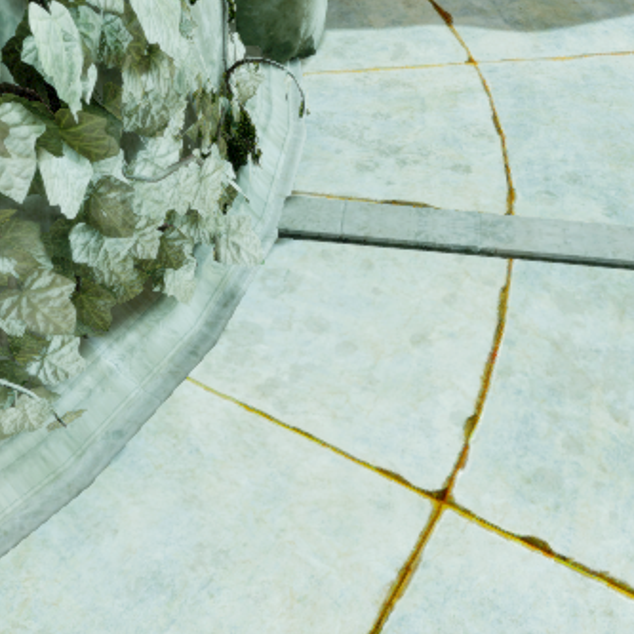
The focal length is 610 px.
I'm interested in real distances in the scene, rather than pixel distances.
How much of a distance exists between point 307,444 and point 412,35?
2769 mm

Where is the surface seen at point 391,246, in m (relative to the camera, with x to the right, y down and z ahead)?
(0.32, -0.29, 2.60)

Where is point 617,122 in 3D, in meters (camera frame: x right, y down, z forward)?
(1.58, -1.01, 3.16)

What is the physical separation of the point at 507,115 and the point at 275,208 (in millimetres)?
1409

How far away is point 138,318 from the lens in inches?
85.3

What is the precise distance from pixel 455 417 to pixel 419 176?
4.28 feet

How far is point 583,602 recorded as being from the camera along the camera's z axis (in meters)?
1.69

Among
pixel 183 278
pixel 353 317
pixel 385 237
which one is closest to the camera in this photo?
pixel 183 278

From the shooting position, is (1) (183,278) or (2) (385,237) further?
(2) (385,237)

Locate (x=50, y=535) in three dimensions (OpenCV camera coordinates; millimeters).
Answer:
(-802, 670, 1861)

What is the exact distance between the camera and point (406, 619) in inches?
66.0

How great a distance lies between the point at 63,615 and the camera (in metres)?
1.71

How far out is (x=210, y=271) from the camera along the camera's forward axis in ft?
7.94

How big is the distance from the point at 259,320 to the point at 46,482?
0.92 meters

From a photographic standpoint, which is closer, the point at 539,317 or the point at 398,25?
the point at 539,317

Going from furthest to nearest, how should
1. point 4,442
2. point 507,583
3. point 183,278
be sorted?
point 183,278, point 4,442, point 507,583

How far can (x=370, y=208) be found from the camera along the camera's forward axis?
2708 mm

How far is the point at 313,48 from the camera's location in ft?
11.6

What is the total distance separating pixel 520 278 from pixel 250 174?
123 centimetres

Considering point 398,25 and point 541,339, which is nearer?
point 541,339

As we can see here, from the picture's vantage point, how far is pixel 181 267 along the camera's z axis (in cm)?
221

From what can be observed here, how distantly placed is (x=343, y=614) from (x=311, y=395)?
29.1 inches

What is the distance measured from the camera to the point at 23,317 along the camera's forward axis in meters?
1.69
